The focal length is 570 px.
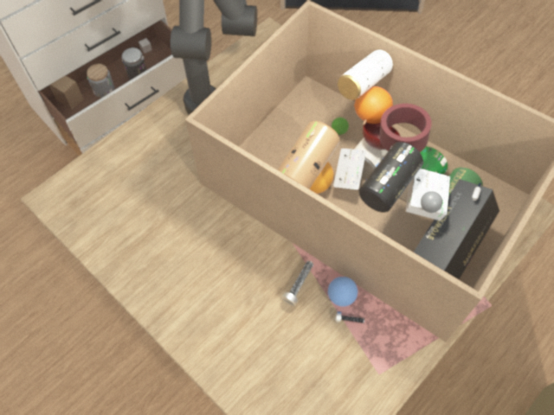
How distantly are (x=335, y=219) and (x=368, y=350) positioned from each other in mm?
268

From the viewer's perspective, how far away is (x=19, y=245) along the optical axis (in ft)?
6.69

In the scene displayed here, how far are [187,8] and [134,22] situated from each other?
103.4 centimetres

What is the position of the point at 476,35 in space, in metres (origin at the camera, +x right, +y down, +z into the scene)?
(0.892, -0.772, 2.548)

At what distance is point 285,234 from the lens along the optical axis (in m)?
1.16

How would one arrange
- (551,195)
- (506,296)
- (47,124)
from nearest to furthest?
(506,296) < (551,195) < (47,124)

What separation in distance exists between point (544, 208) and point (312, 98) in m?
0.57

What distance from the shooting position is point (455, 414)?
5.695 feet

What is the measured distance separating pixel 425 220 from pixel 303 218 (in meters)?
0.30

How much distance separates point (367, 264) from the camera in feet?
3.37

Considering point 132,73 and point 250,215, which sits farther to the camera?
point 132,73

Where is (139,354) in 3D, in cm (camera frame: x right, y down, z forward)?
(-44.2, 47.6, 183.7)

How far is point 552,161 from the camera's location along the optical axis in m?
1.11

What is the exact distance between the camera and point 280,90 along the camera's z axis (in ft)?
4.32

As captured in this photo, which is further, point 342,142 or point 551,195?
point 551,195

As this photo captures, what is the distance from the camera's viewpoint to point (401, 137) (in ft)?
3.54

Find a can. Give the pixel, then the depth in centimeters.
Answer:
(364,74), 110.1 centimeters

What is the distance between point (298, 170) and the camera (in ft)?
3.55
